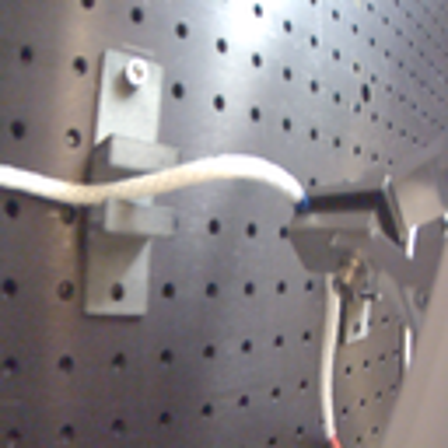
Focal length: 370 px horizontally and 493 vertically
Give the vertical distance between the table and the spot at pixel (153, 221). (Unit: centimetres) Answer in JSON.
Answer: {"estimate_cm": 2.8}
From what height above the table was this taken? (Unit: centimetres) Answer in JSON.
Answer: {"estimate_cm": 15.5}
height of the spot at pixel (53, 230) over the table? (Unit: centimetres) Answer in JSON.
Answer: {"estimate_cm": 0.0}
